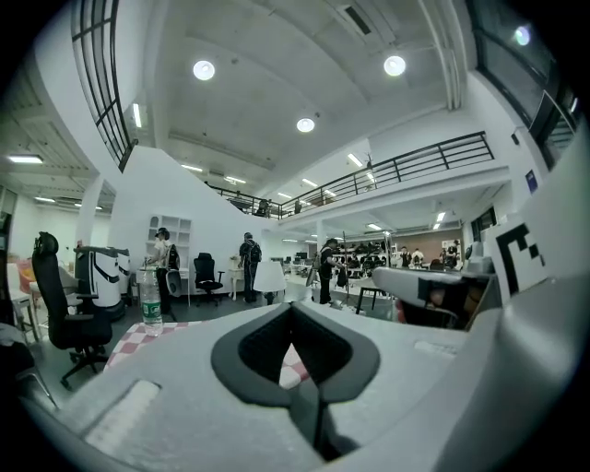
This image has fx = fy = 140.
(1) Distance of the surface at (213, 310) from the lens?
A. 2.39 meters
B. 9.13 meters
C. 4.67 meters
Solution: A
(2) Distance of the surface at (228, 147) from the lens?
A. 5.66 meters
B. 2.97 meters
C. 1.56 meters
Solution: A
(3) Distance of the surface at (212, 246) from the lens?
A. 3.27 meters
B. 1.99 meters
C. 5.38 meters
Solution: A
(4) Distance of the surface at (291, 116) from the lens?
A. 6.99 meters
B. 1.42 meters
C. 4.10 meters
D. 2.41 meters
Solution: C
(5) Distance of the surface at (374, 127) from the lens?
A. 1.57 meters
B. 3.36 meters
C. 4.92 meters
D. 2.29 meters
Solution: B
